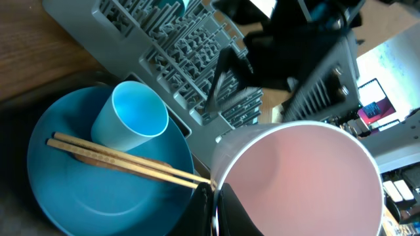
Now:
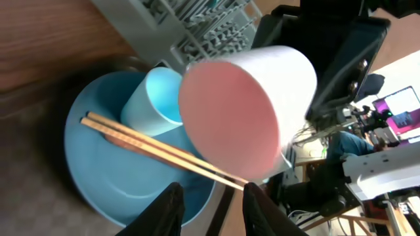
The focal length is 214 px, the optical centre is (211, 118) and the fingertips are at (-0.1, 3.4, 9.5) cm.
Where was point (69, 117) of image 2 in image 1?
[32, 139]
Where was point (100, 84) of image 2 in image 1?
[66, 103]
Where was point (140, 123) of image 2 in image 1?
[110, 139]
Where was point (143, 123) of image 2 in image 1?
[114, 138]
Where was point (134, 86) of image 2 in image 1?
[103, 101]
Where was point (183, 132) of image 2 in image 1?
[158, 143]
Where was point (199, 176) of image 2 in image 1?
[178, 185]
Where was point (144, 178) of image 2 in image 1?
[120, 194]
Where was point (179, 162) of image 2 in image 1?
[155, 174]
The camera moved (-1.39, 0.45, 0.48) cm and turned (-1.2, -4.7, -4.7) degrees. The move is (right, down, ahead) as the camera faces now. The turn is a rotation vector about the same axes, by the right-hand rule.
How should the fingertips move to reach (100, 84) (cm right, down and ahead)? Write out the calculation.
Same point in image 1: (66, 103)
Lens distortion: small
With the camera's turn undone = (66, 103) rotated by (1.2, 4.7, 4.7) degrees = (92, 89)
Disparity in x = 92 − 100 = -8 px, too small to triangulate
Estimated depth ≈ 24.2 cm
Right of the camera ≈ -12.7 cm
Down from the camera ≈ -3.8 cm
Offset = (right, down, depth) − fingertips = (-12.7, -3.8, 24.2) − (-0.1, 3.4, 9.5) = (-12.6, -7.2, 14.7) cm
Between the fingers? no
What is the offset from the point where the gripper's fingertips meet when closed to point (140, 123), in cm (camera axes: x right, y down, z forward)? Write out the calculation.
Same point in image 1: (110, 139)
Lens distortion: small
With the camera's turn undone = (110, 139) rotated by (1.2, 4.7, 4.7) degrees = (130, 127)
Disparity in x = 130 − 140 = -10 px
Pixels from centre = 130 − 211 = -81 px
Depth = (focal length × move right − pixels from centre × move ahead) ÷ disparity = (214 × (-1.39) − (-81) × 0.48) ÷ (-10) = (-297.46 − (-38.88)) ÷ (-10) = -258.58 ÷ (-10) = 25.9 cm
Right of the camera = (x − centre x) × depth ÷ focal length = (140 − 211) × 25.9 ÷ 214 = -8.6 cm
Down from the camera = (y − centre y) × depth ÷ focal length = (123 − 118) × 25.9 ÷ 214 = 0.6 cm
Offset = (right, down, depth) − fingertips = (-8.6, 0.6, 25.9) − (-0.1, 3.4, 9.5) = (-8.5, -2.8, 16.4) cm
Between the fingers? no
